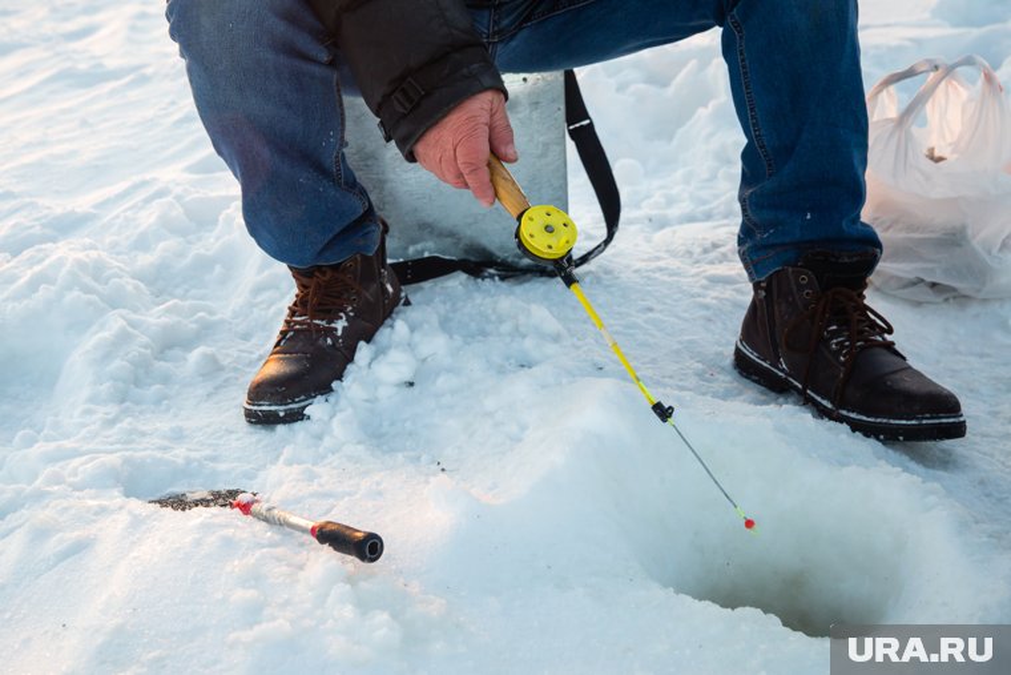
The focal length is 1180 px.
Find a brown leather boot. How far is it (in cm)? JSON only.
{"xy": [841, 354], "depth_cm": 125.9}
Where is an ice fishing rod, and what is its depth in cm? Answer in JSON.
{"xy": [558, 253], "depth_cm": 110.2}
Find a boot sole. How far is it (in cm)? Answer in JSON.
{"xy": [849, 418], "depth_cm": 123.0}
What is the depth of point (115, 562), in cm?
107.1
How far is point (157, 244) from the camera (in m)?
1.722
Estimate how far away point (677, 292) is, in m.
1.559
